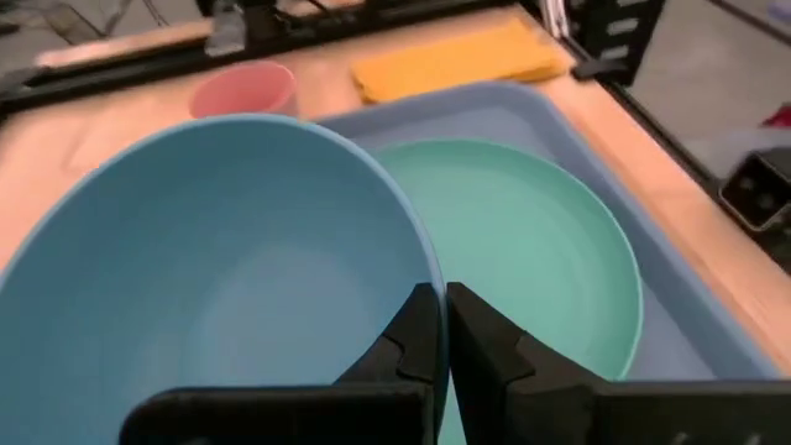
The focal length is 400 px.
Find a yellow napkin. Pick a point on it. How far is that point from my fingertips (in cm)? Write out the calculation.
Where the fingertips would meet: at (435, 297), depth: about 11.0 cm
Yellow napkin: at (501, 53), depth: about 49.0 cm
Ahead = object depth - fingertip depth = 49.0 - 11.0 = 38.0 cm
Right of the fingertips: about 11.6 cm
Down from the fingertips: about -23.3 cm
Total distance = sqrt(ahead^2 + right^2 + down^2) = sqrt(38.0^2 + 11.6^2 + (-23.3)^2) = 46.1 cm
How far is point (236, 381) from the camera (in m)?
0.147
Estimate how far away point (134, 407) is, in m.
0.137
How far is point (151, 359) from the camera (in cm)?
14.4
